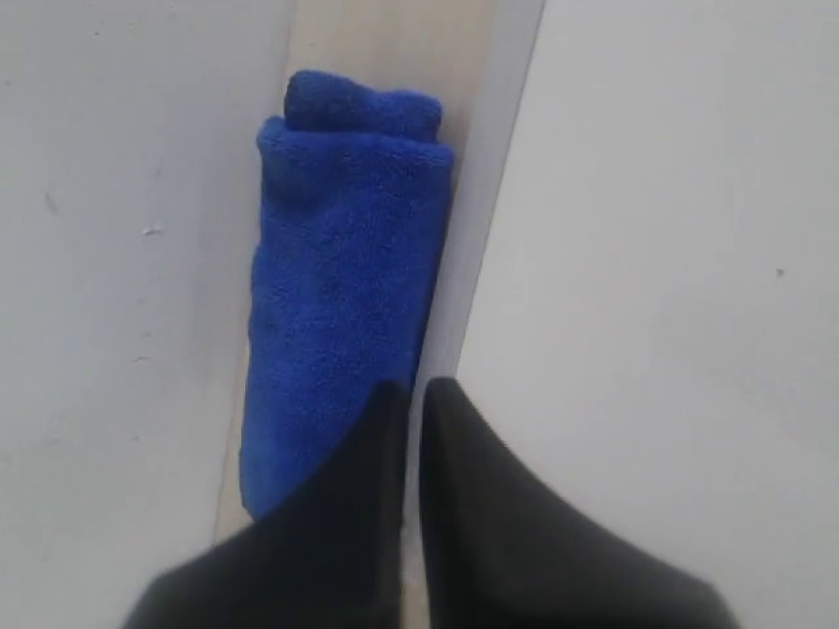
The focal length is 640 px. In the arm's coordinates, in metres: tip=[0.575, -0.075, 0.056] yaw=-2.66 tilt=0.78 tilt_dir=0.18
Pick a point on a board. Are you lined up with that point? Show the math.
Board: at (656, 262)
Going straight down, the gripper lands at: (623, 370)
Offset right in the picture: about 0.007 m
Offset up in the picture: about 0.030 m
Picture right, in the arm's axes = (cos(yaw), sin(yaw)) = (cos(-2.66), sin(-2.66)) = (-0.886, -0.463)
Picture up, in the arm's axes = (-sin(yaw), cos(yaw)) = (0.463, -0.886)
Move = offset right * picture right + offset up * picture up = 0.007 * (-0.886, -0.463) + 0.030 * (0.463, -0.886) = (0.008, -0.030) m
Goal = tip + move = (0.575, -0.075) + (0.008, -0.030) = (0.583, -0.105) m
Length of the move = sqrt(0.008^2 + (-0.030)^2) = 0.031 m
Lined up (within 0.02 m)? 0.031 >= 0.02, so no
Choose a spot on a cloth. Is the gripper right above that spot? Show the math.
Cloth: at (344, 262)
Going straight down, the gripper lands at: (623, 370)
Offset right in the picture: about -0.081 m
Offset up in the picture: about 0.025 m
Picture right, in the arm's axes = (cos(yaw), sin(yaw)) = (cos(-2.66), sin(-2.66)) = (-0.886, -0.463)
Picture up, in the arm's axes = (-sin(yaw), cos(yaw)) = (0.463, -0.886)
Move = offset right * picture right + offset up * picture up = -0.081 * (-0.886, -0.463) + 0.025 * (0.463, -0.886) = (0.083, 0.015) m
Goal = tip + move = (0.575, -0.075) + (0.083, 0.015) = (0.658, -0.060) m
Length of the move = sqrt(0.083^2 + 0.015^2) = 0.084 m
Lined up (within 0.02 m)? 0.084 >= 0.02, so no
